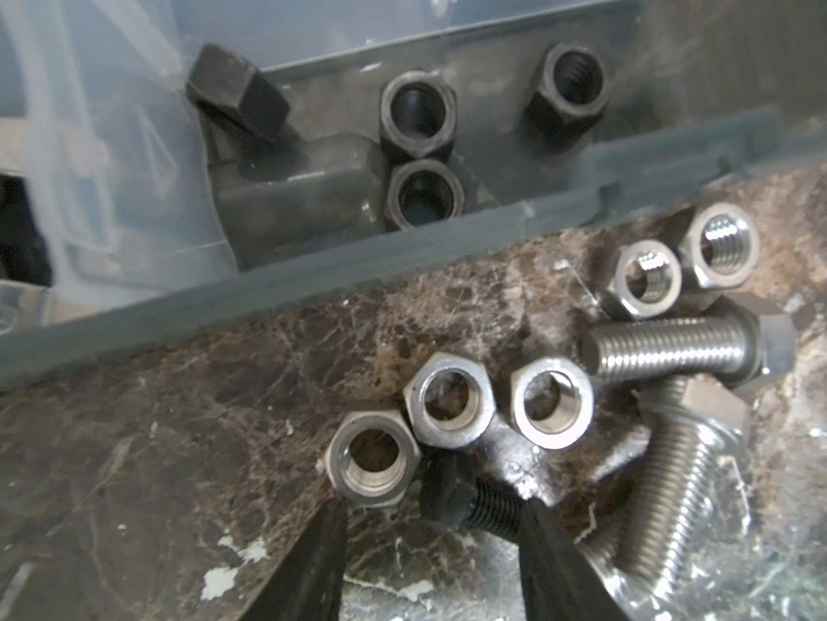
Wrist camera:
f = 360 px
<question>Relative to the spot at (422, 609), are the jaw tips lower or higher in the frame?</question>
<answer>Higher</answer>
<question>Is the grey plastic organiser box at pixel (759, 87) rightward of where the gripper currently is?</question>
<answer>Yes</answer>
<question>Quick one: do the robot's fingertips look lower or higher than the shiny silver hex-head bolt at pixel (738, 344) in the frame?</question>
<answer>Lower</answer>
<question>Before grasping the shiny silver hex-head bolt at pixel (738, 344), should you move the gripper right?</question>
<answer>Yes</answer>
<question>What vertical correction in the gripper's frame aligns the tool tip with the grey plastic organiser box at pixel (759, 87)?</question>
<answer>Up 96 millimeters</answer>
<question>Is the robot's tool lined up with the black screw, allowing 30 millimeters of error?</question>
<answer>Yes</answer>
